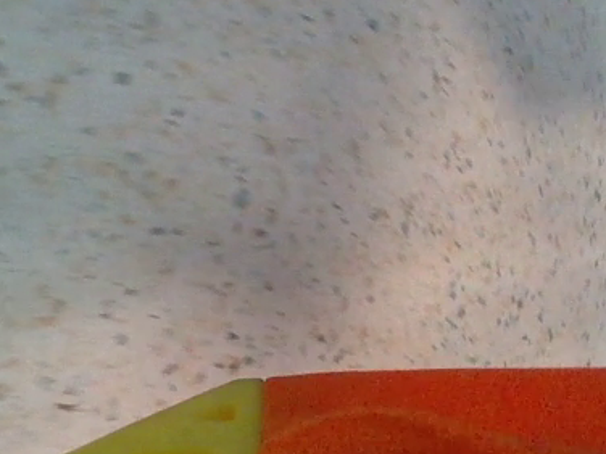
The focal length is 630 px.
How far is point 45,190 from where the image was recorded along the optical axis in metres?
0.12

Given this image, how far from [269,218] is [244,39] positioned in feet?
0.14

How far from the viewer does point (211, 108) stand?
0.462ft

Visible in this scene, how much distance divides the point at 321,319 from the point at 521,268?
0.08 metres

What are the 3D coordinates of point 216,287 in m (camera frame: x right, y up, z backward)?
(-0.020, -0.014, -0.144)

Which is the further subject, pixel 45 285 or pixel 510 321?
pixel 510 321

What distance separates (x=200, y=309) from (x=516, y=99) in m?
0.13

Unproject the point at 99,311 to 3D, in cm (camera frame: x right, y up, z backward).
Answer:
(-4.2, -1.7, -12.8)

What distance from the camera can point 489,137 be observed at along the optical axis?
0.656 ft

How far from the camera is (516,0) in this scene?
206 millimetres

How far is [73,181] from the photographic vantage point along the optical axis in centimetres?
12.3

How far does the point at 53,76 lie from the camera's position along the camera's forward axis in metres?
0.12

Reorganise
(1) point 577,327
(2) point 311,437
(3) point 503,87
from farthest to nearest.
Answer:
(1) point 577,327, (3) point 503,87, (2) point 311,437

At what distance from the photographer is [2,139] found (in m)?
0.11

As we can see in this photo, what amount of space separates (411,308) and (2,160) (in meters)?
0.12

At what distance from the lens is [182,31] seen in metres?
0.14

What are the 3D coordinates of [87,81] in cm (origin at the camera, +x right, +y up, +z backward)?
(-4.4, 3.0, -12.3)

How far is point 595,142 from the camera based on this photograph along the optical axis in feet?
0.78

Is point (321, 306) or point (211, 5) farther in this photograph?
point (321, 306)

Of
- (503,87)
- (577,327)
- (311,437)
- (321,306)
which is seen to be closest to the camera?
(311,437)

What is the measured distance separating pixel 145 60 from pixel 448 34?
0.10 meters

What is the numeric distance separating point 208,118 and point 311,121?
0.03m
